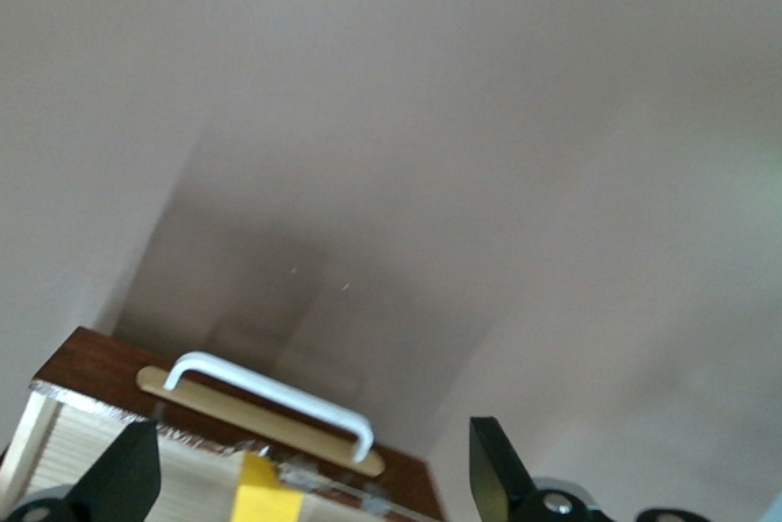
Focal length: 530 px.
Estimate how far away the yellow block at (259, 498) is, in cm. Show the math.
Real size ≈ 5.0 cm
Edges: (236, 493), (300, 507)
Size in pixels = sqrt((300 - 236)^2 + (507 - 493)^2) = 66 px
Depth = focal length * real size / size in pixels = 530 * 5.0 / 66 = 40.2 cm
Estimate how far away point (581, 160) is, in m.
0.504
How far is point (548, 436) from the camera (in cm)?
60.7
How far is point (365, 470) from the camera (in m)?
0.414
